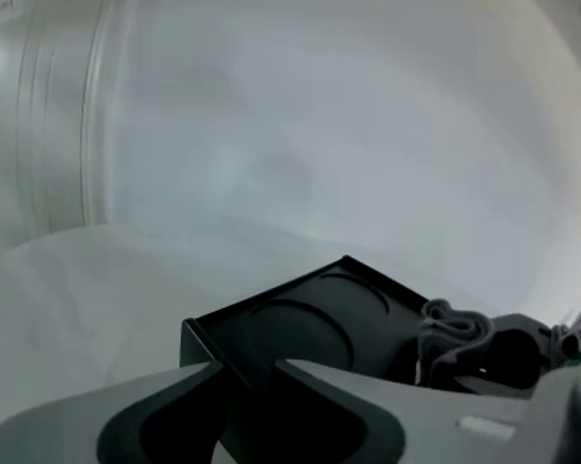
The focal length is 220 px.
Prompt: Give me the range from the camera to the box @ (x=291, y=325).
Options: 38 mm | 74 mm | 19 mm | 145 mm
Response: 145 mm

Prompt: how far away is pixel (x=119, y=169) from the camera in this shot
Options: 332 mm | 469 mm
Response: 469 mm

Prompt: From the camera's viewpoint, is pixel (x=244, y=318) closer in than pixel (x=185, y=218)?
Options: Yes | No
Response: Yes

